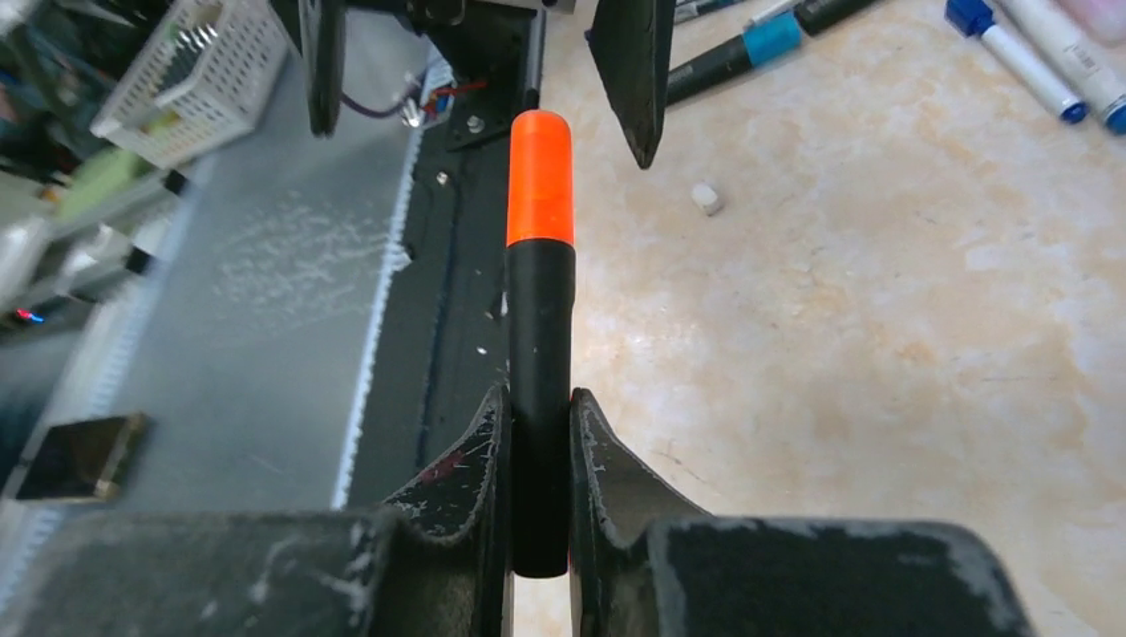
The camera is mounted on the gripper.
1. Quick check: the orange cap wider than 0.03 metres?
Nope.
